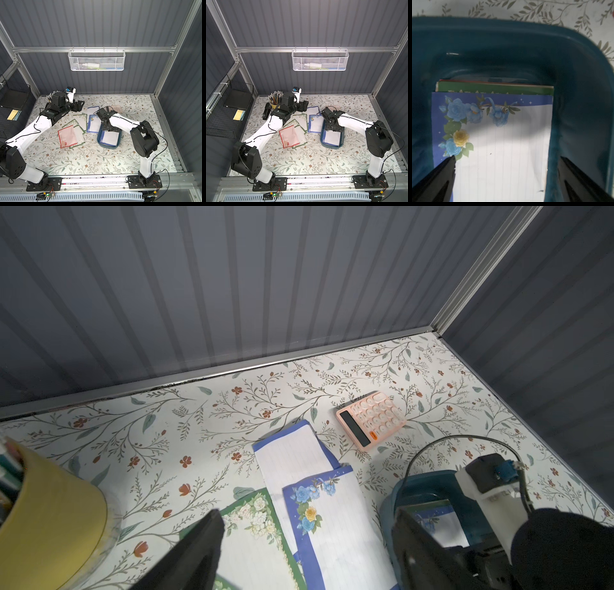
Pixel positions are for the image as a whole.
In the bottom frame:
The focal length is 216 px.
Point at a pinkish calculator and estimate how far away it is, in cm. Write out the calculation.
Pixel: (369, 418)
Edge pixels: (359, 399), (385, 439)
Size in pixels = sqrt((385 - 359)**2 + (439 - 399)**2) = 48 px
Actual size ~ 9.0 cm
Depth = focal length * actual size / size in pixels = 216 * 9.0 / 48 = 40.5 cm
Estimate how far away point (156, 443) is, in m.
0.34
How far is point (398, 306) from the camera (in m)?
0.58
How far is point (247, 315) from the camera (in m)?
0.41
